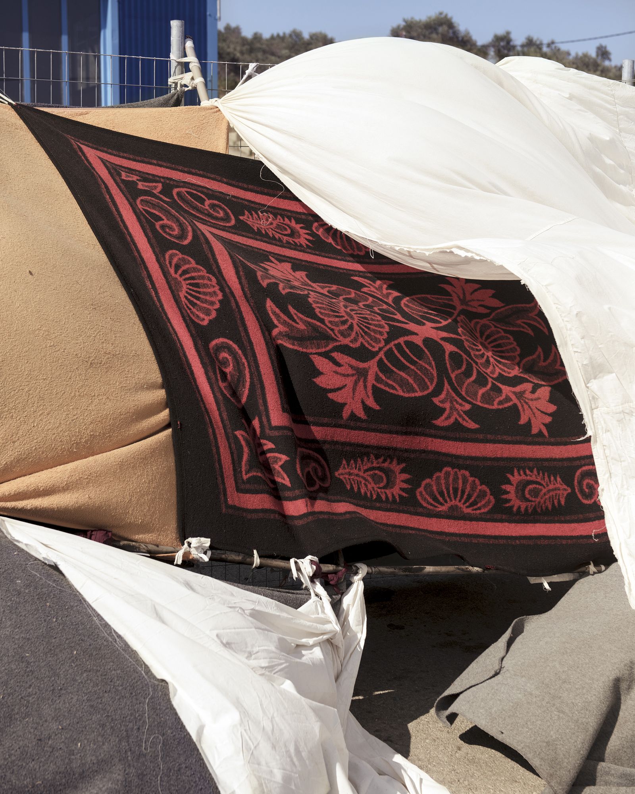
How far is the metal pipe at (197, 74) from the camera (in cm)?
366.0
